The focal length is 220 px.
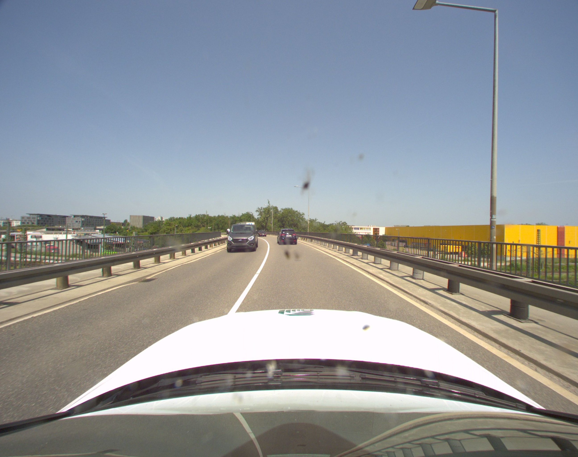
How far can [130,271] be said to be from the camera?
25.2 ft

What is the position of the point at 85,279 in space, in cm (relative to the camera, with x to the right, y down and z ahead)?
(-622, 154, 649)

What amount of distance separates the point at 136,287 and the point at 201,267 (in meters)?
3.12

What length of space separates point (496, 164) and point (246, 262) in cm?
1005

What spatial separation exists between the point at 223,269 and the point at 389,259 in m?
6.02

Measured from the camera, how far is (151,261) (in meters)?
9.90

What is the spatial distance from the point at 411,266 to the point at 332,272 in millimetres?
2629

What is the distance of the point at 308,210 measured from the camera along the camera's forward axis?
37.1 m

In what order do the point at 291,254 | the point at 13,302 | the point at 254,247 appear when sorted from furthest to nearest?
the point at 254,247 > the point at 291,254 > the point at 13,302

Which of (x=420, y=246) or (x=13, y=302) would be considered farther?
(x=420, y=246)

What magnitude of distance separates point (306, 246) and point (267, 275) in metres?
11.7

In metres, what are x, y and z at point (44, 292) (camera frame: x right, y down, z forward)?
(-5.92, 1.53, 5.14)

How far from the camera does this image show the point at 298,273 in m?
7.44

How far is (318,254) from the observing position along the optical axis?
13.0 m

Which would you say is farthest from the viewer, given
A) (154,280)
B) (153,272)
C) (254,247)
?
(254,247)

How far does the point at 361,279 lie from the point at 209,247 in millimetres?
14126

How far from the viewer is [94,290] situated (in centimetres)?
552

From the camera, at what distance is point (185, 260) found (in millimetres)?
10804

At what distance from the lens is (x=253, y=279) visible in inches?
264

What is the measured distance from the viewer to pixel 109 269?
797cm

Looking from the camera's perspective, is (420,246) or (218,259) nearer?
(420,246)

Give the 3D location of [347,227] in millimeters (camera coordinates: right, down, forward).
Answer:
(19189, 123, 76074)

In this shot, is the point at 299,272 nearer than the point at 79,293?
No
